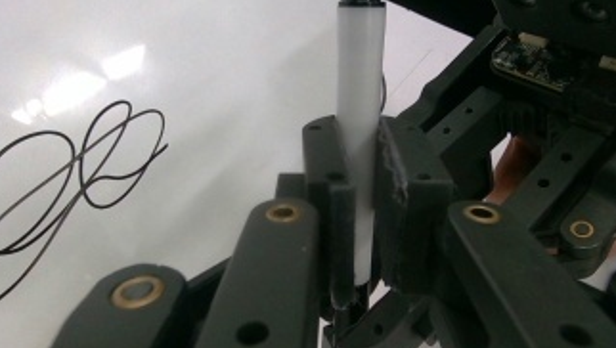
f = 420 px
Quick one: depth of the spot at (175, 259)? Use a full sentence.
The estimated depth of the spot at (175, 259) from the camera is 6.8 inches.
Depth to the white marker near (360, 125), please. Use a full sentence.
In camera coordinates, the white marker near (360, 125) has a depth of 4.2 inches.
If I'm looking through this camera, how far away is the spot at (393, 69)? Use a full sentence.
The range from the camera to the spot at (393, 69) is 15.1 inches.
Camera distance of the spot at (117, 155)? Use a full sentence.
From where the picture was taken, the spot at (117, 155) is about 6.6 inches away.
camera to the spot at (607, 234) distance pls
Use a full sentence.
The scene depth at the spot at (607, 234) is 3.9 inches.
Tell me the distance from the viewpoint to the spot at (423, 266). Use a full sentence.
The spot at (423, 266) appears at a camera distance of 3.4 inches.
